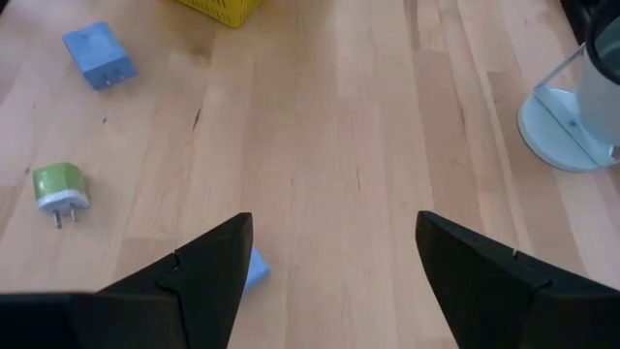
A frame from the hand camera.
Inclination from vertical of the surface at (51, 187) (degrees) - 88 deg
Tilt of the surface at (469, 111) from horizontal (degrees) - 0 deg
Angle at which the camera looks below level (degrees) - 66 deg
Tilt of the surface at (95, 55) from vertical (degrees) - 89 deg
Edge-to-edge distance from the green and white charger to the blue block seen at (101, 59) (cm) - 9.3 cm
